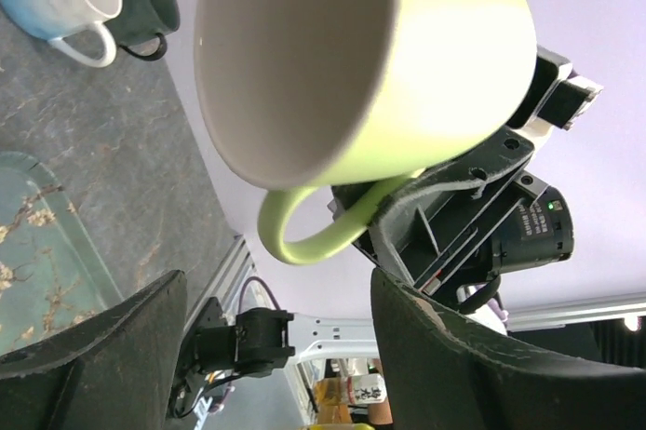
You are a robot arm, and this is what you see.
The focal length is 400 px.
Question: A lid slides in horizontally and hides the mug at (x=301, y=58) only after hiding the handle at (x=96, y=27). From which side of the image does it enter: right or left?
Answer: left

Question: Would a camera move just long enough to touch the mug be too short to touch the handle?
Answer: yes

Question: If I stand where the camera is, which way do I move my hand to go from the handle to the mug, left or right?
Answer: right

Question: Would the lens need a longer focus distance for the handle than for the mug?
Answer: yes

